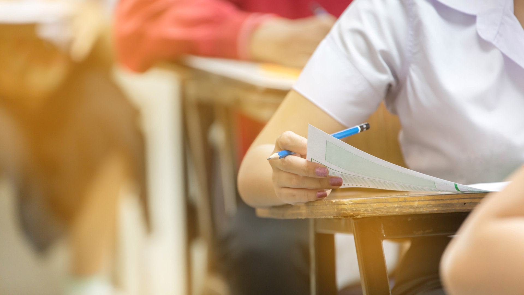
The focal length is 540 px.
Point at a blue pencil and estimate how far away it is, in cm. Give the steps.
Location: (335, 135)
Edges: (267, 158), (369, 125)
Apparent size = sqrt((369 - 267)**2 + (158 - 125)**2) = 107 px
True size ~ 15.0 cm
Distance = focal length * true size / apparent size = 540 * 15.0 / 107 = 75.7 cm
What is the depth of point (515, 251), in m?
0.439
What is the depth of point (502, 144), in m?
0.867
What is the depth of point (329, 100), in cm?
92.2
